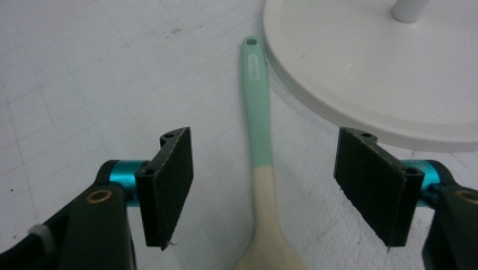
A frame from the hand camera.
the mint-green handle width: 1.6 centimeters
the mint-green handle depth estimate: 16.7 centimeters
